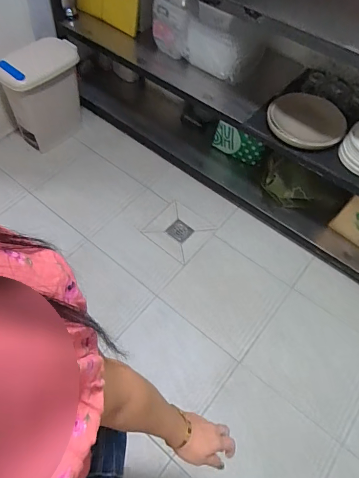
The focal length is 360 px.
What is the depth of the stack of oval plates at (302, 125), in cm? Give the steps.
Edges: (267, 121), (346, 121)
Actual span ≈ 28.2 cm
Span in pixels = 346 - 267 = 79 px
Distance = focal length · actual span / span in pixels = 360 · 28.2 / 79 = 128.5 cm
